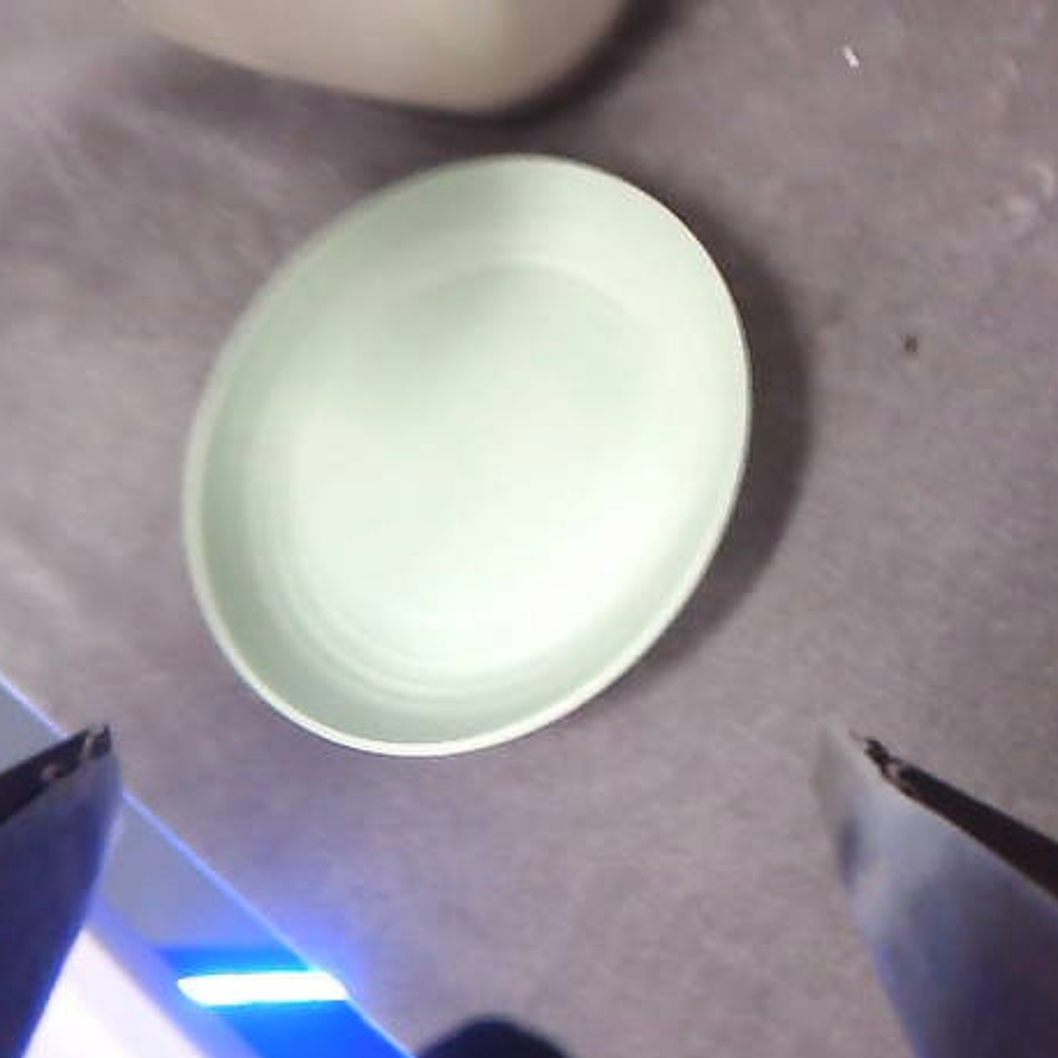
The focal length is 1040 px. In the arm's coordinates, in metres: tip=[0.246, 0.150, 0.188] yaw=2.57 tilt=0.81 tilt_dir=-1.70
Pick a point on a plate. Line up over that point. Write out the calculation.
Plate: pixel (468, 452)
Spot straight below the gripper: (735, 850)
Gap right in the picture: about -0.077 m
Gap up in the picture: about 0.130 m
Picture right, in the arm's axes = (cos(yaw), sin(yaw)) = (cos(2.57), sin(2.57)) = (-0.841, 0.541)
Picture up, in the arm's axes = (-sin(yaw), cos(yaw)) = (-0.541, -0.841)
Move = gap right * picture right + gap up * picture up = -0.077 * (-0.841, 0.541) + 0.130 * (-0.541, -0.841) = (-0.006, -0.151) m
Goal = tip + move = (0.246, 0.150) + (-0.006, -0.151) = (0.240, -0.001) m
Distance to move = sqrt((-0.006)^2 + (-0.151)^2) = 0.151 m
Lined up already (within 0.02 m)? 0.151 >= 0.02, so no
